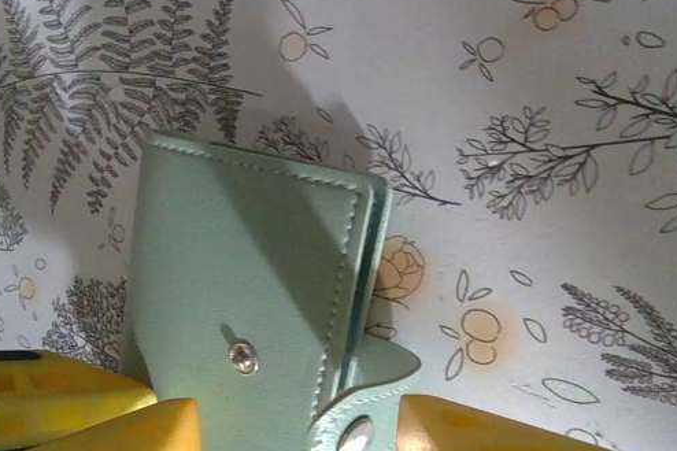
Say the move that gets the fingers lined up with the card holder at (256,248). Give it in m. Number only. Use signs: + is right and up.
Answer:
[-0.010, +0.009]
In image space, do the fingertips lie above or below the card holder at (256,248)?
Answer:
below
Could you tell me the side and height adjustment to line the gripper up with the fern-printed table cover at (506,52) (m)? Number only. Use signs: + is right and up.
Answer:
[+0.047, +0.055]
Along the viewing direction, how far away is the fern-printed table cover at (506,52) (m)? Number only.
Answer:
0.120
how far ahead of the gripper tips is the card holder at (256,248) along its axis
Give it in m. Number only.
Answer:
0.048
